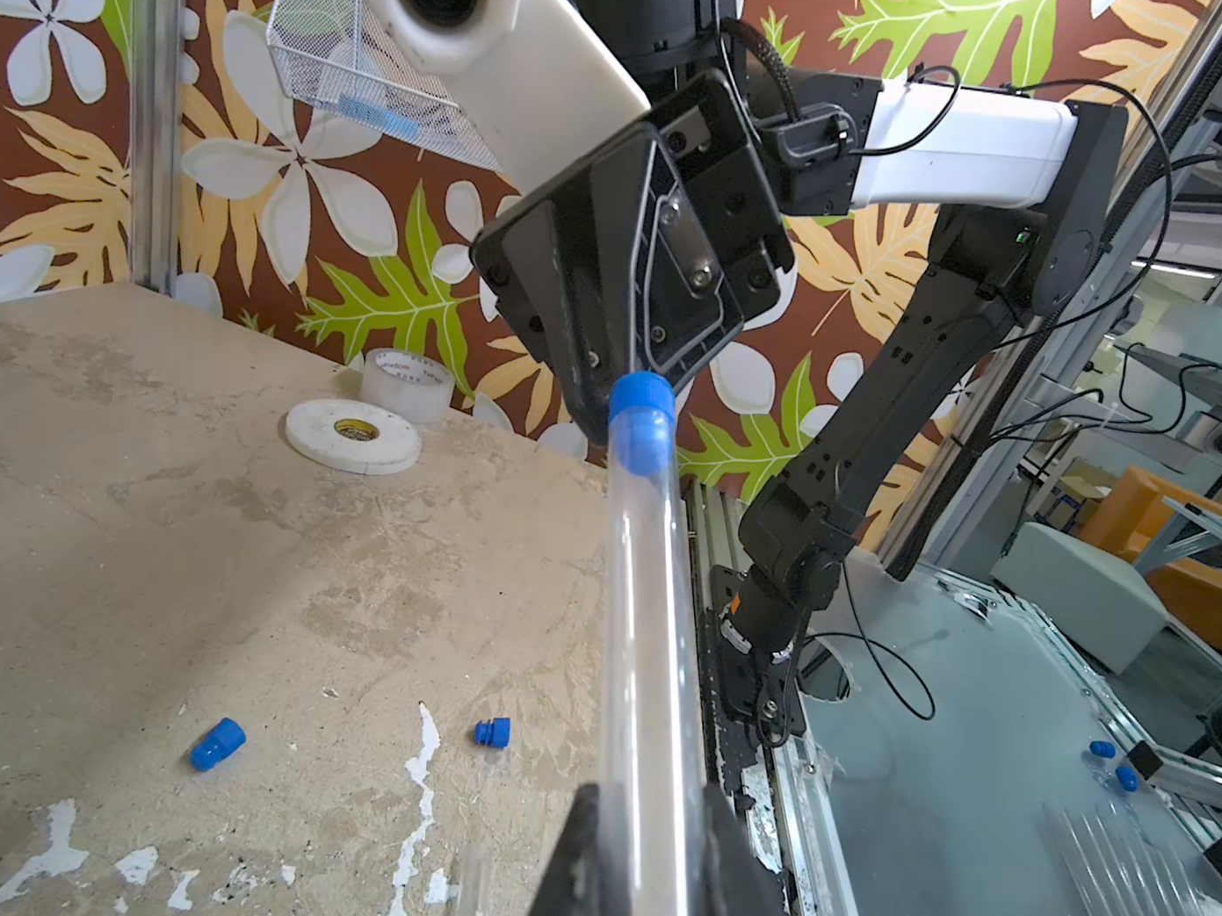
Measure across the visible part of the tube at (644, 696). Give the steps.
Real span ≈ 1.4 cm
Opposite edges: (602, 696), (697, 696)
Apparent span = 697 - 602 = 95 px
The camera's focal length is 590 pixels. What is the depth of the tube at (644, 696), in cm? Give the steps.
Depth = focal length · real span / apparent span = 590 · 1.4 / 95 = 8.7 cm
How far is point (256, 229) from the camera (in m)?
0.726
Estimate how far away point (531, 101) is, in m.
0.175
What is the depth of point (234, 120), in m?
0.679
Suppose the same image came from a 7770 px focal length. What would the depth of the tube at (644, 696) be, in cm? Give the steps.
Depth = focal length · real span / apparent span = 7770 · 1.4 / 95 = 114.5 cm
